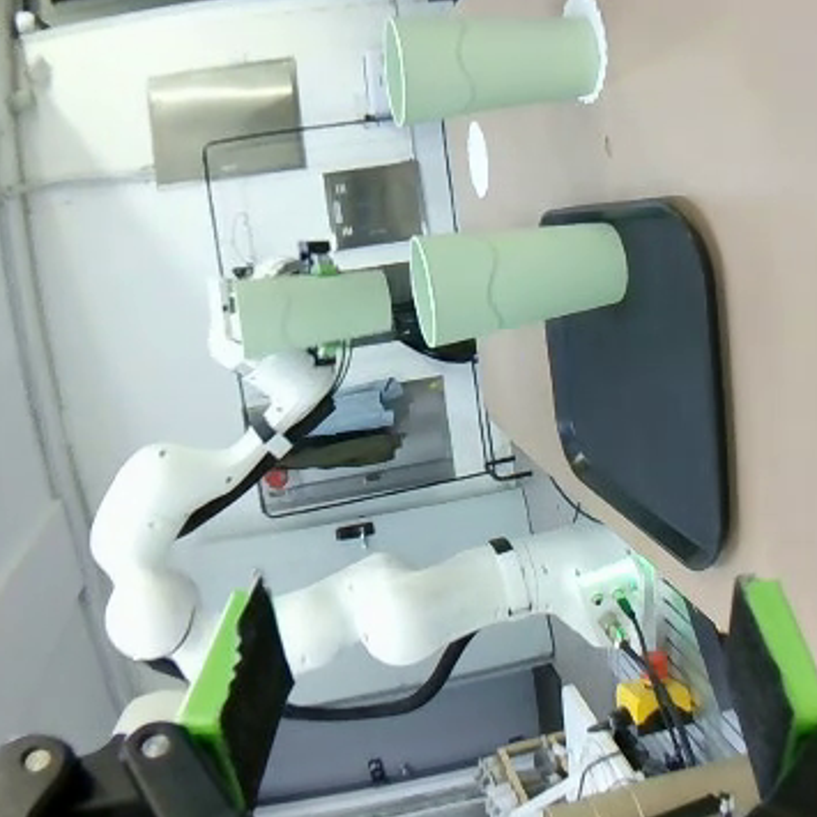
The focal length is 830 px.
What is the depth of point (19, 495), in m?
3.424
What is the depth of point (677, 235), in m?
0.533
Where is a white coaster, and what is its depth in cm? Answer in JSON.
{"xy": [583, 3], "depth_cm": 61.9}
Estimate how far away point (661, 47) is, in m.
0.522
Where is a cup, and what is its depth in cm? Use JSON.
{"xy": [479, 284], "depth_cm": 60.4}
